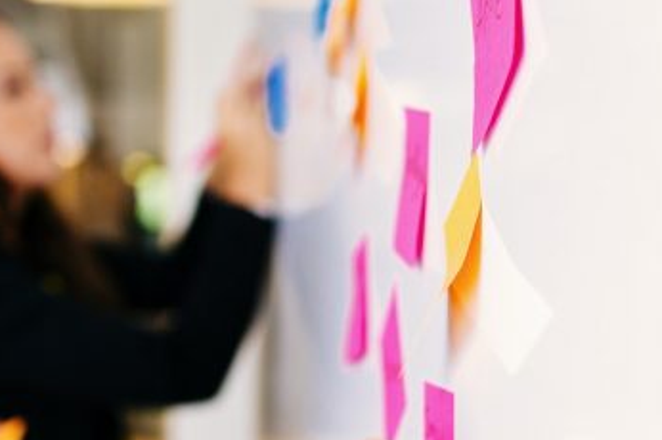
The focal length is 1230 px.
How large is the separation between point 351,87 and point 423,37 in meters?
0.28

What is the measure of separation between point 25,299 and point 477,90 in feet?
3.20

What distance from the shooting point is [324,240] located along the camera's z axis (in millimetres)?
1137

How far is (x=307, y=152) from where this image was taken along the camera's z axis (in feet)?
4.13

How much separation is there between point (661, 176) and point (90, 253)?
155 centimetres

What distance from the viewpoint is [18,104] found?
1569 mm

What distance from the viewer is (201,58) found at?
8.41ft

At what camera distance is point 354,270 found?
94cm

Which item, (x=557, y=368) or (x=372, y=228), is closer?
(x=557, y=368)

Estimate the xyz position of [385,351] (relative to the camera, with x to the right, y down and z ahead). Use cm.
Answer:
(3, 8, 78)

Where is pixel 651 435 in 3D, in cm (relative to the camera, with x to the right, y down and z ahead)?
(9, 6, 36)

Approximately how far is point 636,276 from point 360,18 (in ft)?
1.78

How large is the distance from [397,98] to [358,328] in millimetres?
210

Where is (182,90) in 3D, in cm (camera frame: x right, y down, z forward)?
(-31, -27, 257)

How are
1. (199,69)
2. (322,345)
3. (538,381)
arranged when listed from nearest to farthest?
(538,381)
(322,345)
(199,69)

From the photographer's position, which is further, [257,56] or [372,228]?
[257,56]

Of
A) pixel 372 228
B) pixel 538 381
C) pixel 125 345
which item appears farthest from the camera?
pixel 125 345

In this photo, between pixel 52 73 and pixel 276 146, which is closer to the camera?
pixel 276 146

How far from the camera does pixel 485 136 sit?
1.74 feet

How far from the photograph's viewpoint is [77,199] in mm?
2691

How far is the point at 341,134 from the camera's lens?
1.02m

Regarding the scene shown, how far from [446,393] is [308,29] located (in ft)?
2.19

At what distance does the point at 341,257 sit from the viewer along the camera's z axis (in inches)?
40.4
